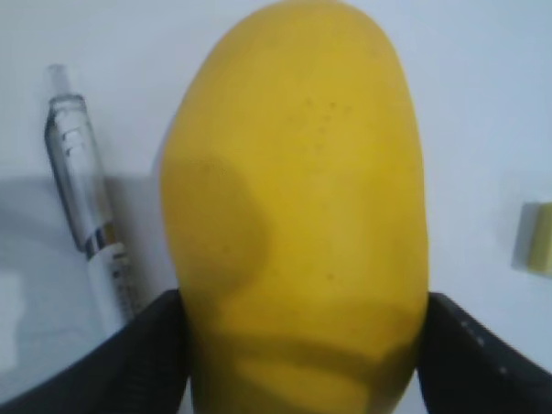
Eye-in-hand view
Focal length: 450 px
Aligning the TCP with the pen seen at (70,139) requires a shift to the left.
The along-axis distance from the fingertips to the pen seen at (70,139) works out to 30 millimetres.
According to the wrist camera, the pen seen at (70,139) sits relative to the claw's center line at 42 millimetres up.
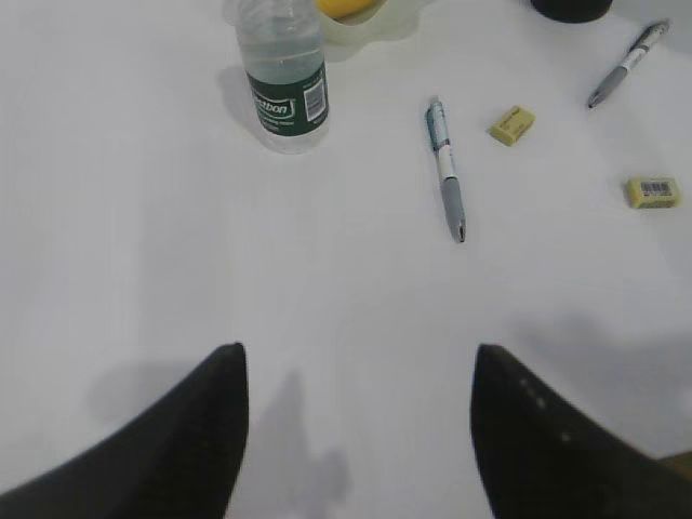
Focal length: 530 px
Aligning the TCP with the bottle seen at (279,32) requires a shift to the left.
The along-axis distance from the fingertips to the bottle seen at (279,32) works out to 272 millimetres.
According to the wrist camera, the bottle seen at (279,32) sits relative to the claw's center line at 74 millimetres up.
